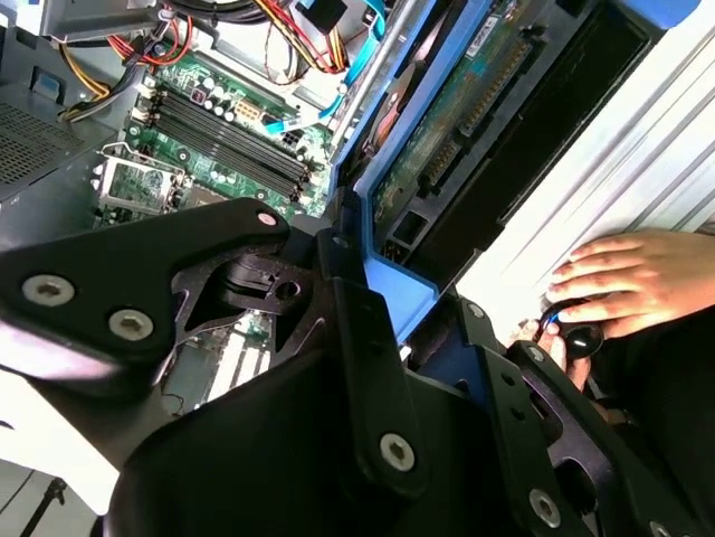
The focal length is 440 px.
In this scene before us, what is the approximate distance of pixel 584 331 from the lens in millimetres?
448

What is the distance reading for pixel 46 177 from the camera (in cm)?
29.8

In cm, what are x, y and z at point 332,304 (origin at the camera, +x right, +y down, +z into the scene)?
(-0.5, 0.8, 9.2)

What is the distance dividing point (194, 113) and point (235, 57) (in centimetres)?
5.6

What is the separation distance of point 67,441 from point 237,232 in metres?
0.051

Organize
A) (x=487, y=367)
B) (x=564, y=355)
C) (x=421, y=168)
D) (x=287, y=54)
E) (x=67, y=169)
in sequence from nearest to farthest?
(x=487, y=367)
(x=421, y=168)
(x=67, y=169)
(x=287, y=54)
(x=564, y=355)

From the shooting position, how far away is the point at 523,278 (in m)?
0.474

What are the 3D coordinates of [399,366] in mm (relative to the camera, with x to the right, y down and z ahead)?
(8, 19, 82)

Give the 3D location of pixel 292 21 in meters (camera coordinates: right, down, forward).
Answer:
(-0.041, -0.156, 0.281)

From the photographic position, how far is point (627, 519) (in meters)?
0.082

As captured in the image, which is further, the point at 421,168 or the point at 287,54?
the point at 287,54

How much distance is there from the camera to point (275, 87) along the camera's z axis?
1.194 feet

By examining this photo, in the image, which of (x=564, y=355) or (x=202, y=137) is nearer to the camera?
(x=202, y=137)

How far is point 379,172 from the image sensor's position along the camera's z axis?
155mm

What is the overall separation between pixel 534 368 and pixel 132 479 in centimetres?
9.7

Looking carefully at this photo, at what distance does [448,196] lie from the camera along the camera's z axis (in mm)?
130

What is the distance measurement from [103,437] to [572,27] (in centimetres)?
12.9

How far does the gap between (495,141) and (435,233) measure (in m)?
0.031

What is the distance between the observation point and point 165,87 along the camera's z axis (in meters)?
0.357

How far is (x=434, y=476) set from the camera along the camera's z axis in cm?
7.2

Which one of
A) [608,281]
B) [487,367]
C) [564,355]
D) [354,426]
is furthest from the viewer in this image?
[564,355]

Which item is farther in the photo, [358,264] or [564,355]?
[564,355]

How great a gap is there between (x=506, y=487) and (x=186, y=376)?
1.282 ft
